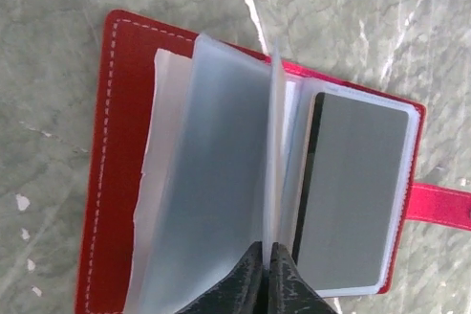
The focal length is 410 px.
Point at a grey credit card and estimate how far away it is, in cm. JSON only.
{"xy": [348, 204], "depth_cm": 18.6}
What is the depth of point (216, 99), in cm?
14.1
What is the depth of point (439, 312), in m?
0.280
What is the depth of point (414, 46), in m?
0.211
